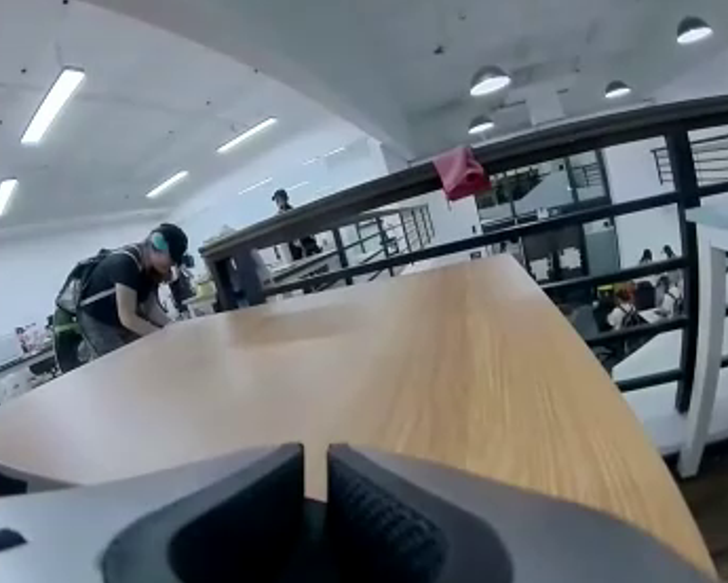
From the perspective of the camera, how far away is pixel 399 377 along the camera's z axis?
0.30m

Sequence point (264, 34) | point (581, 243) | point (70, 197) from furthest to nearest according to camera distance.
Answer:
point (581, 243), point (70, 197), point (264, 34)

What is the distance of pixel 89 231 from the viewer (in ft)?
14.73

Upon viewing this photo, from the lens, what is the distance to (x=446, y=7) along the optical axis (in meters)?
2.95

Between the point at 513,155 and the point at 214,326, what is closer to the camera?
the point at 513,155

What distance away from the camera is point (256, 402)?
0.32 meters

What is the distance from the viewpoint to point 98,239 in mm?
4609

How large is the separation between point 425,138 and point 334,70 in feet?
11.43

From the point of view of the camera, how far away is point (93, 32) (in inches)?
69.21

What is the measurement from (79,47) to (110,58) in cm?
36.7

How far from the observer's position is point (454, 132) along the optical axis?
219.63 inches

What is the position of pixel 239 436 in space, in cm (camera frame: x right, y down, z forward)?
(-11.0, 13.3, 26.0)

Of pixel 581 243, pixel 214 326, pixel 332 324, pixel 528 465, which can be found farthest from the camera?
pixel 581 243

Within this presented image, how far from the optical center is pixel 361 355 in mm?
383

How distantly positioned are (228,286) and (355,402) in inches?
41.95

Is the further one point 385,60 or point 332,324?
point 385,60

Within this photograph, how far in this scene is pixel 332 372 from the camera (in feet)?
1.16

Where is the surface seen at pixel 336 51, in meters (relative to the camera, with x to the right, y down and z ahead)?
(-0.209, -2.401, 2.738)

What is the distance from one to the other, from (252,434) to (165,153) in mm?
5797

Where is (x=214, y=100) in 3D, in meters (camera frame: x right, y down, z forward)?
(-1.991, -2.656, 3.665)

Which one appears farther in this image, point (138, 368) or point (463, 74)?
point (463, 74)

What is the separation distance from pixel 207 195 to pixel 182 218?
68.2 cm

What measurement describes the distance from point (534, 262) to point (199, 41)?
22.734ft
